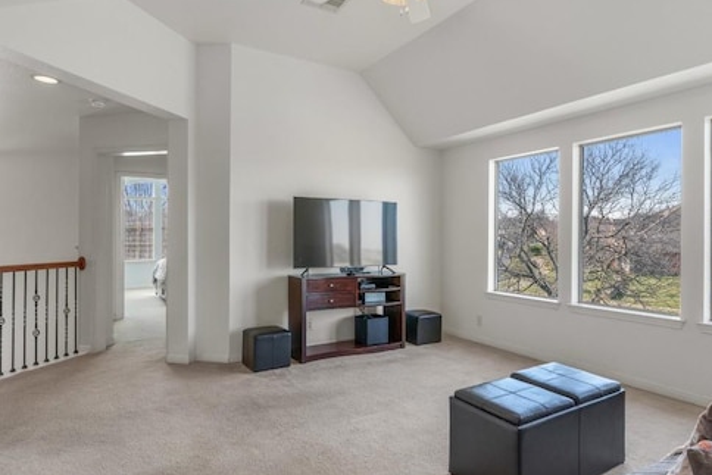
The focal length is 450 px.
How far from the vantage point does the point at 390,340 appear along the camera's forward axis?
5.12m

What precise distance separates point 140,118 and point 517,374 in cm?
466

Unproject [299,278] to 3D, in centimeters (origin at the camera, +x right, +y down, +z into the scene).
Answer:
(-57, 42, 456)

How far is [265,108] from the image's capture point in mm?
4727

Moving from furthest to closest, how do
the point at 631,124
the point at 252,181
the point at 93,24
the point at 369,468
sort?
the point at 252,181 > the point at 631,124 > the point at 93,24 > the point at 369,468

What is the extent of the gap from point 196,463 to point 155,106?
2.95 m

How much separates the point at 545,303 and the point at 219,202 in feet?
11.6

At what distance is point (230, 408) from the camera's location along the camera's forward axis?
11.1 feet

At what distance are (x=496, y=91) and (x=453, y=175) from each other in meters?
1.70

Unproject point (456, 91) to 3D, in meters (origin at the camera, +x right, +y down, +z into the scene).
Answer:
(1.05, -1.51, 4.56)

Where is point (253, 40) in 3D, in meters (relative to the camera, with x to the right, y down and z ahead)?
(-0.99, -1.92, 4.40)

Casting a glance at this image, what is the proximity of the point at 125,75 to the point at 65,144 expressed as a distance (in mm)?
3988

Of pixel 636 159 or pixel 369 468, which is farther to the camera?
pixel 636 159

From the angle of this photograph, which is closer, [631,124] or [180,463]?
[180,463]

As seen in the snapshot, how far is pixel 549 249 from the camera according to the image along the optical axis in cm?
477

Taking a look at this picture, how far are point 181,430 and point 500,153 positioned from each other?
423cm

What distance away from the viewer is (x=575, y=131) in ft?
14.2

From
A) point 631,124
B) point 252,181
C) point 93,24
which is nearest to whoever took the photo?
point 93,24

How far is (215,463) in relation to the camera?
258cm

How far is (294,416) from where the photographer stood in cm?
323

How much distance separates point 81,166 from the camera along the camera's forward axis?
5238 millimetres

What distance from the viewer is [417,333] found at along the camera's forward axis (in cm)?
522

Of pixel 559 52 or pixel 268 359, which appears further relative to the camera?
pixel 268 359
